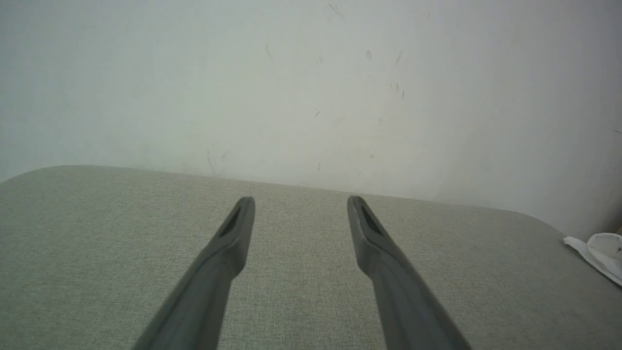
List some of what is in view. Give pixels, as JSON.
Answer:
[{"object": "garment", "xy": [600, 253]}]

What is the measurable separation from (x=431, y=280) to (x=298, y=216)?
0.632 feet

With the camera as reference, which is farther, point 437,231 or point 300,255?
point 437,231

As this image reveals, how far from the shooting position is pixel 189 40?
0.456m

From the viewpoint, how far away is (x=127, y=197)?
1.105 ft

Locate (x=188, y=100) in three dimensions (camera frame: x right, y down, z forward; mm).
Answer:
(-262, -183, 509)

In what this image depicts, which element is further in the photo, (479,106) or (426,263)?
(479,106)

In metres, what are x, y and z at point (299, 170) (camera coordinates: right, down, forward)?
(-0.027, -0.037, 0.601)

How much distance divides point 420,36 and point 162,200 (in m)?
0.563

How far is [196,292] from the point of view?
0.208 ft

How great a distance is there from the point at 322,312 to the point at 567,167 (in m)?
0.846

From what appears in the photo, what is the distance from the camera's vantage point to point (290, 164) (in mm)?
592

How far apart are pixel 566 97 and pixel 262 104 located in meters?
0.733

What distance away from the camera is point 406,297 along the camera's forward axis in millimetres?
61

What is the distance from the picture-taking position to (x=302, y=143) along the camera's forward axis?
568 mm

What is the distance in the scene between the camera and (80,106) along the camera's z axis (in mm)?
498

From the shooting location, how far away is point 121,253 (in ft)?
0.802
